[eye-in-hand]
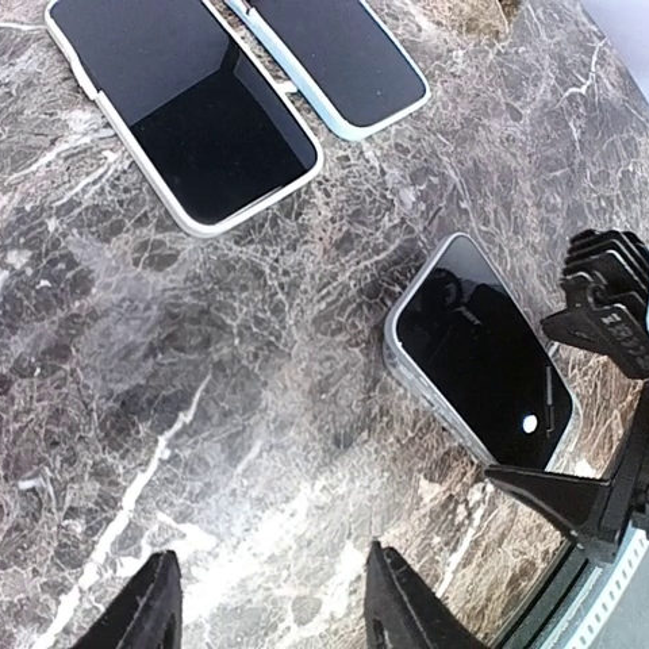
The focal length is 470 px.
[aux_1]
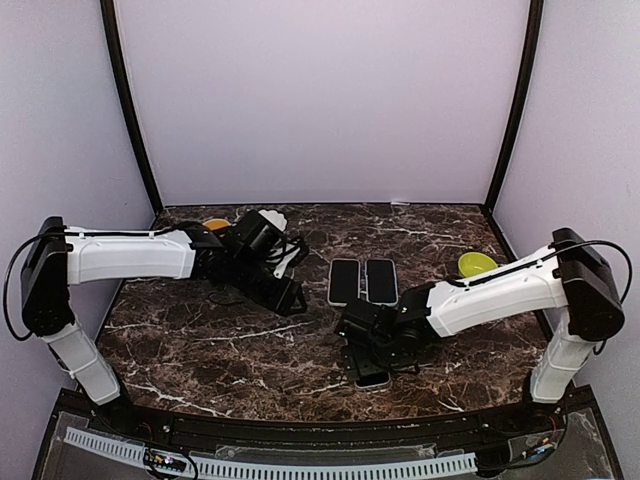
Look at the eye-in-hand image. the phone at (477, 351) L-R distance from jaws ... Right 10 centimetres.
